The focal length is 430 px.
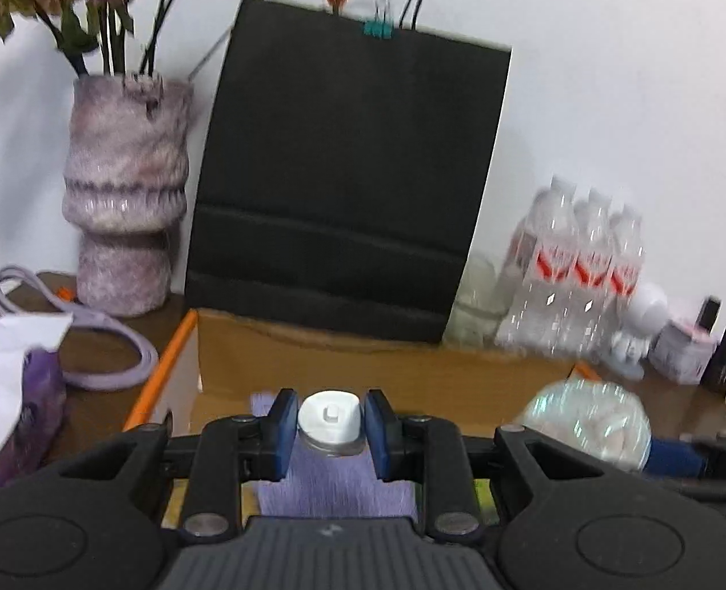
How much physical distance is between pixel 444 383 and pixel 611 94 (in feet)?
1.487

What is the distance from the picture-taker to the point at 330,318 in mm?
409

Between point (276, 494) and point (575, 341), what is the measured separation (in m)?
0.510

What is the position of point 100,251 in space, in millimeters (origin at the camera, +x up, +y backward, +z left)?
(44, -364, 259)

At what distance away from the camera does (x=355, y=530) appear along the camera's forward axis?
0.059m

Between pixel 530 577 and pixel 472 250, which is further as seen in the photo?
pixel 472 250

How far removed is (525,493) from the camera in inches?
2.83

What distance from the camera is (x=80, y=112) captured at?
0.303m

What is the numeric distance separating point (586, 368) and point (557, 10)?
1.426 feet

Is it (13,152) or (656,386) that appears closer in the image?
(13,152)

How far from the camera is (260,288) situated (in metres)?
0.393

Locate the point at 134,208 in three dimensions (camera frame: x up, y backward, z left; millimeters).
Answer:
(81, -347, 209)

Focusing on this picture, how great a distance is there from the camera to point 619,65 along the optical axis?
1.460ft

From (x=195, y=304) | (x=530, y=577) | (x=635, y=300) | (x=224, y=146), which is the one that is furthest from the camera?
(x=635, y=300)

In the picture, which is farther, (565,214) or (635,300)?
(635,300)

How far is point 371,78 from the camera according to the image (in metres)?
0.345

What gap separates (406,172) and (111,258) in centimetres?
29.5

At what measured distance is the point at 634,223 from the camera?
0.493 meters

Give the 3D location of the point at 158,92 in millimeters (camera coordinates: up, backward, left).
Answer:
(181, -316, 178)

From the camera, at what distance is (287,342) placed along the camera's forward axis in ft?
1.009

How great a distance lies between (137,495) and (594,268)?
544 mm

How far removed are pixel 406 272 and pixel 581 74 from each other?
1.198 feet

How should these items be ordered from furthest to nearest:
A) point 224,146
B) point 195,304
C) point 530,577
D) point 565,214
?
point 565,214 → point 195,304 → point 224,146 → point 530,577
